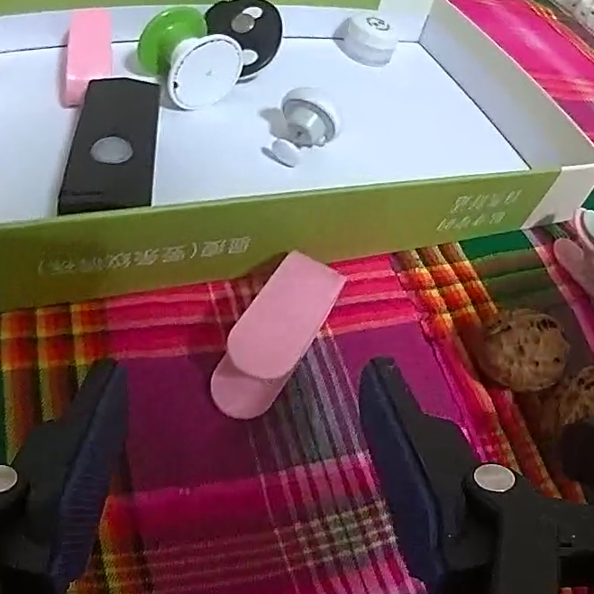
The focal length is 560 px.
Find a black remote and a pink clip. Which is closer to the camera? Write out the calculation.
Black remote: pixel (109, 149), depth ≈ 16.5 cm
Pink clip: pixel (278, 333), depth ≈ 13.4 cm
Comparison: 13.4 < 16.5
Closer to the camera: pink clip
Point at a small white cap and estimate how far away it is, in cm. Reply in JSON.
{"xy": [370, 36], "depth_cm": 26.1}
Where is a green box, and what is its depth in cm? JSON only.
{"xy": [244, 248], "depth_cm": 15.8}
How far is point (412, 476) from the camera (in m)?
0.08
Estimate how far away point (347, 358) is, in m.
0.16
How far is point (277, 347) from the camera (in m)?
0.13
